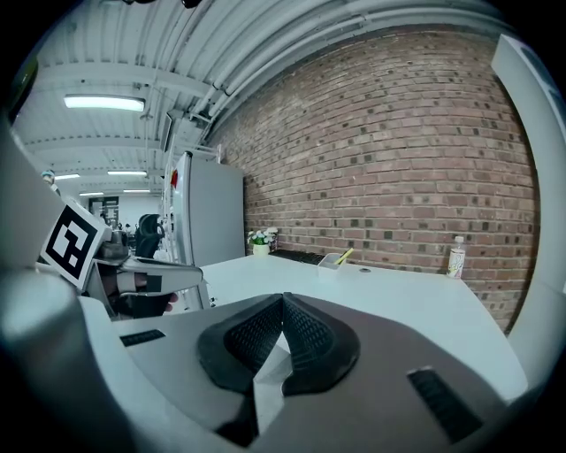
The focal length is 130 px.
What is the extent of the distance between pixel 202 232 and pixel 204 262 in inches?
9.27

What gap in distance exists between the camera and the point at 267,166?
106.3 centimetres

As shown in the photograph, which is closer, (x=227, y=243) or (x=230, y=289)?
(x=230, y=289)

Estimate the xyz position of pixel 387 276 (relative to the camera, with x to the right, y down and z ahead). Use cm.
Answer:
(46.0, 21.3, 48.6)

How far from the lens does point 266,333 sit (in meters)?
0.080

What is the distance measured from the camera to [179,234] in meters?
0.935

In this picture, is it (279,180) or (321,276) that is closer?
(321,276)

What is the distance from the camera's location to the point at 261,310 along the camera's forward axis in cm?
7.7

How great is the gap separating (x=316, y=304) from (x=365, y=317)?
0.034m

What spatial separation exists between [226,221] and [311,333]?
114.3 cm

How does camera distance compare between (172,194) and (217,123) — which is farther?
(217,123)

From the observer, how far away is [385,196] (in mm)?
564

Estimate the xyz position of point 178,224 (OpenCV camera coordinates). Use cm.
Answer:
(-85.7, -3.3, 92.6)

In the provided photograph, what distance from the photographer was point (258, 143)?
1117mm

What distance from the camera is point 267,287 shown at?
494mm

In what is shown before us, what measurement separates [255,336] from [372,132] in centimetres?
90.6

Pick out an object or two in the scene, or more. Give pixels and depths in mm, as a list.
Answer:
- box (331, 261): 596 mm

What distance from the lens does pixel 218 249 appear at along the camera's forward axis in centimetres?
103.4
